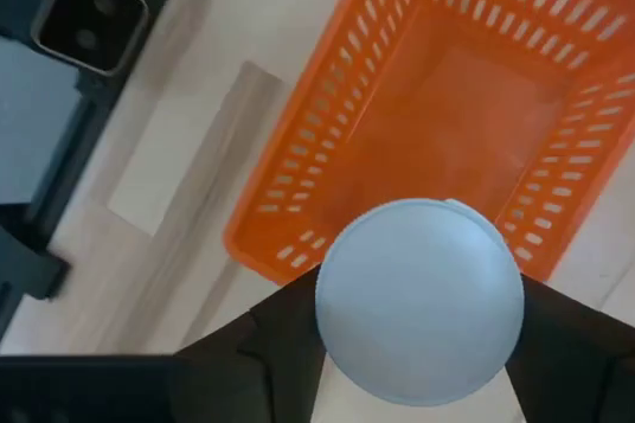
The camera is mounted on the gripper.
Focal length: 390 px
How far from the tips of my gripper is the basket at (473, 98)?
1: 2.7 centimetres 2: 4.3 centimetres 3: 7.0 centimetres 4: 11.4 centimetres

4: 11.4 centimetres

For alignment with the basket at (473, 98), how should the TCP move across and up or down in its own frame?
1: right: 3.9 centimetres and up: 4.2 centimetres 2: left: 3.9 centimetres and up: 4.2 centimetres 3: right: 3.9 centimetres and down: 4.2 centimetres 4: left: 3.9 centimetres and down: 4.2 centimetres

1: right: 3.9 centimetres and up: 4.2 centimetres

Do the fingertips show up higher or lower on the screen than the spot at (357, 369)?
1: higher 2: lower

1: higher

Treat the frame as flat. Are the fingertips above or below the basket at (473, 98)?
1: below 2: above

1: below

